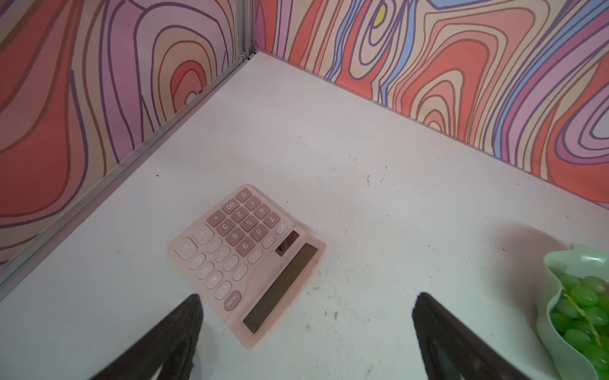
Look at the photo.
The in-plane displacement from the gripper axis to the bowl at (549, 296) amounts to 29.5 centimetres to the right and 13.9 centimetres down.
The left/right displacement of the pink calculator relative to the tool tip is 6.7 centimetres to the left.
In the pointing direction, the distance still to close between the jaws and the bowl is 10.9 centimetres.
